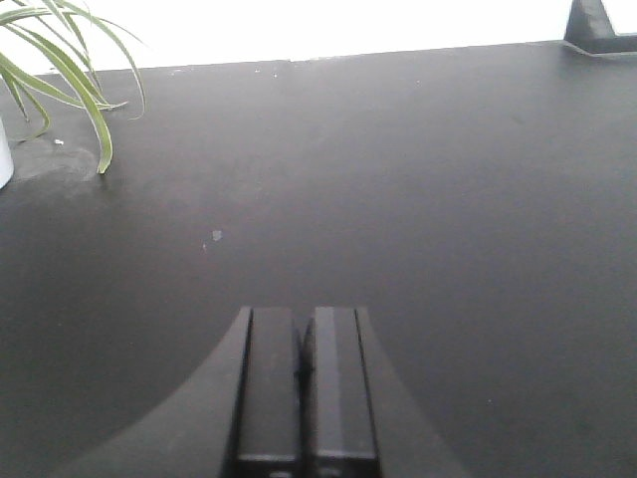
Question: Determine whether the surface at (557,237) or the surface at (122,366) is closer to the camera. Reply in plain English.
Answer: Of the surface at (557,237) and the surface at (122,366), the lower depth value goes to the surface at (122,366).

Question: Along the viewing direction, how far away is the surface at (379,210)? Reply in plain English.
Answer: In camera coordinates, the surface at (379,210) has a depth of 41.2cm.

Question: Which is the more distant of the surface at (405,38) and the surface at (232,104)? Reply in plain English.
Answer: Between the surface at (405,38) and the surface at (232,104), the greater distance from the camera belongs to the surface at (405,38).

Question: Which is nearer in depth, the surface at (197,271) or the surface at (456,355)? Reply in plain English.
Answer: Between the surface at (197,271) and the surface at (456,355), the one that comes first in depth is the surface at (456,355).

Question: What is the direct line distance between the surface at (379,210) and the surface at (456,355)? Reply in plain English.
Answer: A straight line from the surface at (379,210) to the surface at (456,355) would be 15.9cm long.

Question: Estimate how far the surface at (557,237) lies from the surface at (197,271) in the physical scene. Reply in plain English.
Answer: Straight-line distance, the surface at (197,271) to the surface at (557,237): 26.6cm.

